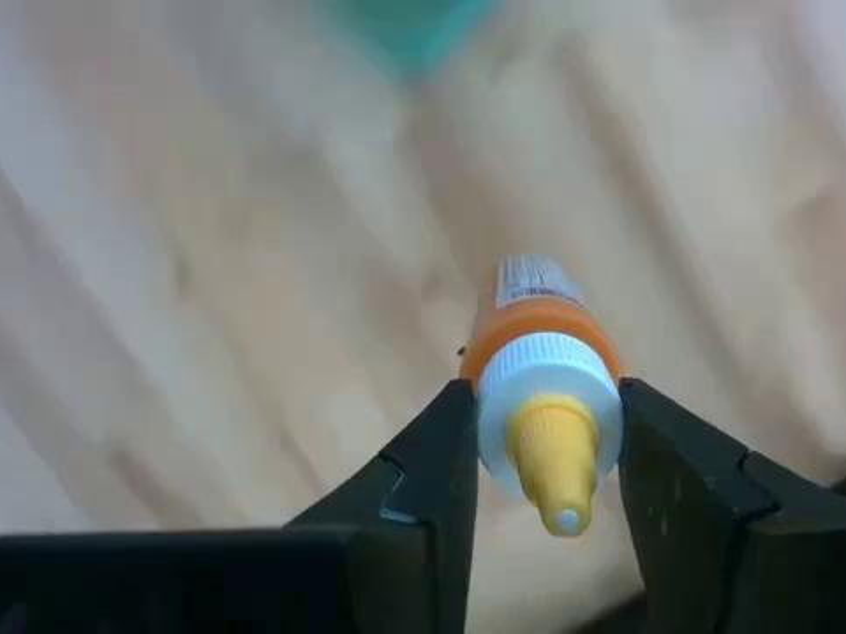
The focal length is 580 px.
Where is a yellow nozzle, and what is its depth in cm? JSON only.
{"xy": [550, 441], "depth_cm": 9.0}
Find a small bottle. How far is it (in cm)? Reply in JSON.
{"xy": [538, 368], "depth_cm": 9.6}
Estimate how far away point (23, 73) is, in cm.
25.0
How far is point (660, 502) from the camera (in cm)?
8.6
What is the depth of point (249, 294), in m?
0.275
